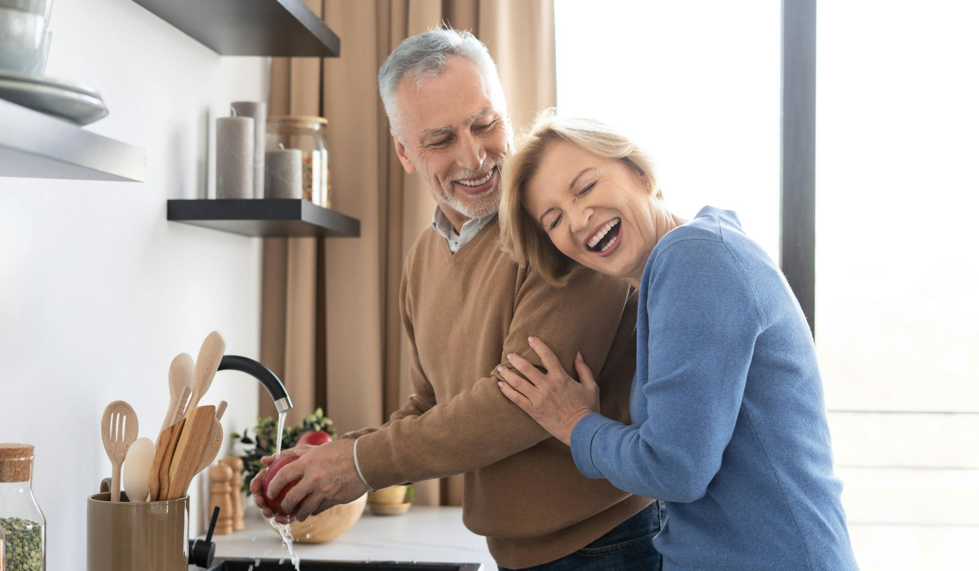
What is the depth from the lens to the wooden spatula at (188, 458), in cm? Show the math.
Edges: (205, 405), (172, 499)
Real size parallel to the image plane ≈ 13.8 cm
Apparent size = √((205 − 172)² + (499 − 405)²) = 100 px
Focal length ≈ 790 px
Depth = focal length × real size / apparent size = 790 × 13.8 / 100 = 109.0 cm
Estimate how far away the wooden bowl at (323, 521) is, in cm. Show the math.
Edges: (291, 532), (366, 502)
Real size parallel to the image plane ≈ 18.2 cm
Apparent size = √((366 − 291)² + (532 − 502)²) = 81 px
Depth = focal length × real size / apparent size = 790 × 18.2 / 81 = 177.5 cm
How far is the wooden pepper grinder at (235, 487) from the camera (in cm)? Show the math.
Edges: (228, 456), (243, 529)
Real size parallel to the image plane ≈ 17.9 cm
Apparent size = √((243 − 228)² + (529 − 456)²) = 75 px
Depth = focal length × real size / apparent size = 790 × 17.9 / 75 = 188.5 cm
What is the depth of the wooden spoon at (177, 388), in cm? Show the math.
Edges: (180, 353), (171, 425)
Real size parallel to the image plane ≈ 11.9 cm
Apparent size = √((180 − 171)² + (425 − 353)²) = 73 px
Depth = focal length × real size / apparent size = 790 × 11.9 / 73 = 128.8 cm
